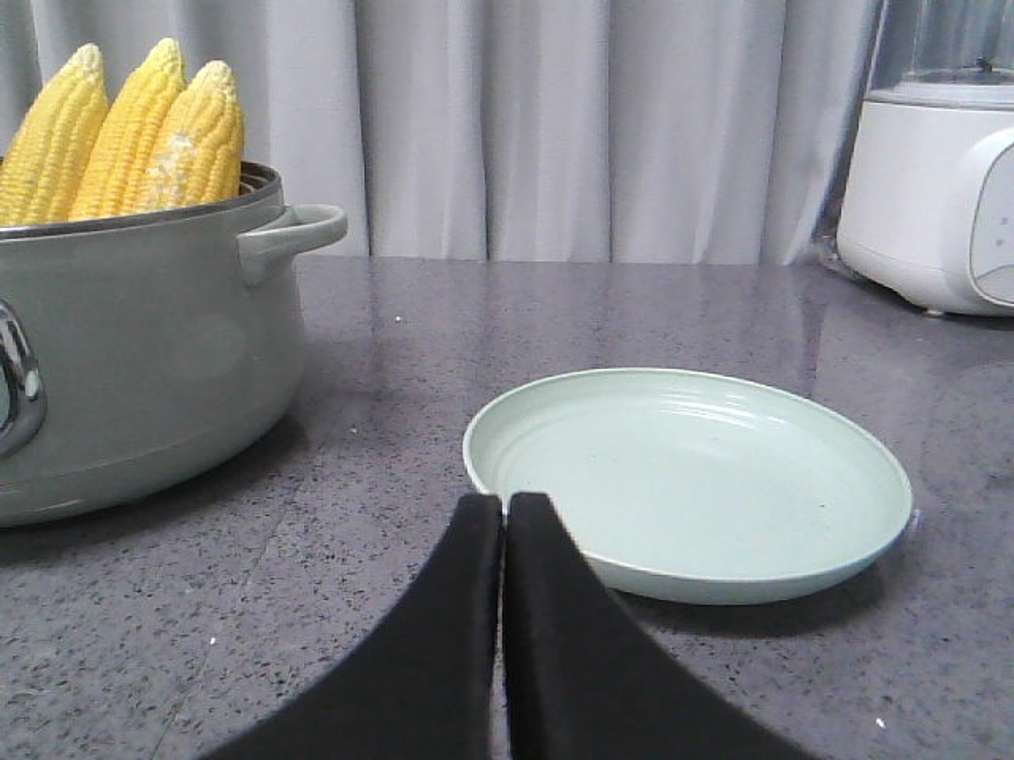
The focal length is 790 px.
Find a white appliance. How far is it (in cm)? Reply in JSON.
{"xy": [927, 209], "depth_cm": 62.3}
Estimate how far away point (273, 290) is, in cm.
38.5
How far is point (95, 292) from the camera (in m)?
0.309
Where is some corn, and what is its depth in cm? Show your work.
Pixel: (121, 154)
Edge pixels: (105, 122), (153, 142)
Apparent span = √((153 − 105)² + (142 − 122)²) = 52 px
Physical span ≈ 3.1 cm
Depth = focal length × physical span / apparent span = 790 × 3.1 / 52 = 47.1 cm
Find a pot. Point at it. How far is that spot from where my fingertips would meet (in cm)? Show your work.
Where the fingertips would meet: at (505, 553), depth ≈ 12.0 cm
Pot: at (152, 325), depth ≈ 32.5 cm
Ahead = object depth − fingertip depth = 32.5 − 12.0 = 20.5 cm
Right of the fingertips ≈ -14.4 cm
Down from the fingertips ≈ -4.3 cm
Total distance = √(ahead² + right² + down²) = √(20.5² + (-14.4)² + (-4.3)²) = 25.4 cm
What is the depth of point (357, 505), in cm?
37.3
